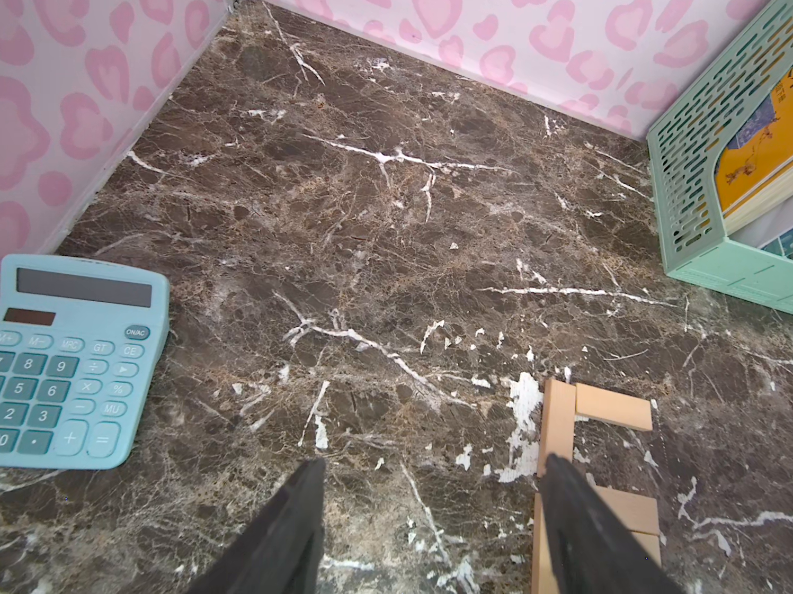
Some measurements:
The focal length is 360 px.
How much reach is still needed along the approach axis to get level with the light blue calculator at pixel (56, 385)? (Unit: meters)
0.141m
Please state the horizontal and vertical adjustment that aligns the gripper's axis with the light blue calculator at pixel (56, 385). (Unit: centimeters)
left: 28.3cm; down: 10.1cm
